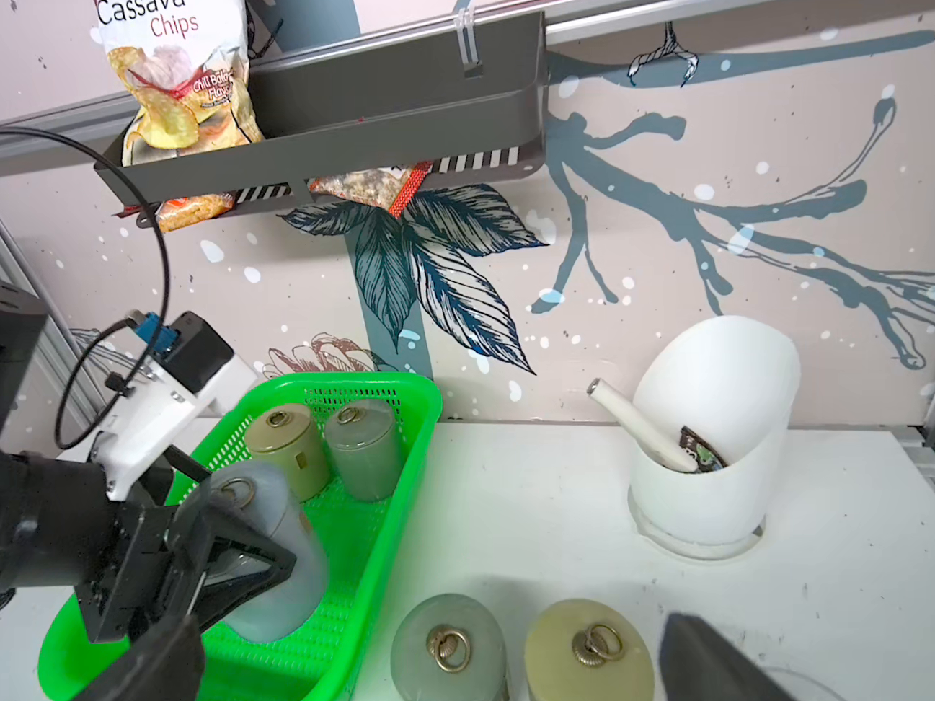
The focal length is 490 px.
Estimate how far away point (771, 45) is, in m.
0.424
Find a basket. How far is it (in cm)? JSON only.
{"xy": [277, 689], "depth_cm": 41.4}
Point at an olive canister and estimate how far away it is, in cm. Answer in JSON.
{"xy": [450, 671], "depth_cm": 31.0}
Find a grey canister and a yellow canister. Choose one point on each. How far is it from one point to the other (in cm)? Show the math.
Grey canister: at (359, 428), depth ~ 52.8 cm
Yellow canister: at (282, 434), depth ~ 54.3 cm
Gap in the image plane ~ 8.9 cm
Depth gap = 54.3 - 52.8 = 1.5 cm
Straight-line distance = sqrt(gap in the image plane**2 + depth gap**2) = sqrt(8.9**2 + 1.5**2) = 9.0 cm
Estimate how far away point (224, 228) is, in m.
0.653
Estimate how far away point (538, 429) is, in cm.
61.6
